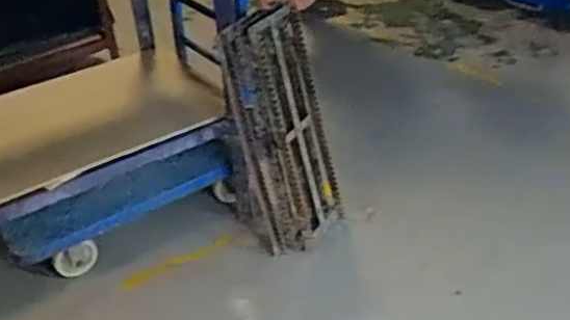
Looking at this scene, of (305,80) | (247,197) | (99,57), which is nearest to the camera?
(305,80)

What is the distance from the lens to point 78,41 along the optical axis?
2.616m

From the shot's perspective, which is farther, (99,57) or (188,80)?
(99,57)

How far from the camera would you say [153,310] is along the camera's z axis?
71.91 inches

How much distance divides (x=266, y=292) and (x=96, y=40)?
4.342 ft

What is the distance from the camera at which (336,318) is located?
1.869m

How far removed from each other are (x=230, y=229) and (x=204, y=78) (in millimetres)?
446

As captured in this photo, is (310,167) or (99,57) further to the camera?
(99,57)

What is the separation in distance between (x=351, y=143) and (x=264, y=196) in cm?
31.6

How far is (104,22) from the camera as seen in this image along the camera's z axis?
251.8 cm

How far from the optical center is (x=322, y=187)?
1.863 metres

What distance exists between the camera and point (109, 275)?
5.900ft

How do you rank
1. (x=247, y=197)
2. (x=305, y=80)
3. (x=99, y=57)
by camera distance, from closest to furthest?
(x=305, y=80)
(x=247, y=197)
(x=99, y=57)

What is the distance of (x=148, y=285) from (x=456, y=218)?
88.6cm

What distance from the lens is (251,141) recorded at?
1.703 meters

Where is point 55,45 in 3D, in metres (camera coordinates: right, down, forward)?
(-0.869, -0.436, 2.610)

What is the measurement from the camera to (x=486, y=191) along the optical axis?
2.022 m

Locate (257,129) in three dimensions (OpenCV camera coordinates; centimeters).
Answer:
(-6.8, -7.6, 168.6)

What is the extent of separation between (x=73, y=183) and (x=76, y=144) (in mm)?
134

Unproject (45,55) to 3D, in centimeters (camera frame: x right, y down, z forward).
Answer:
(-92.6, -40.4, 266.4)

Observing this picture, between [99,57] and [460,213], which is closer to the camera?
[460,213]

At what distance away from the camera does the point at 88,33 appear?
259.6 centimetres

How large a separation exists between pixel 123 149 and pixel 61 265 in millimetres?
318
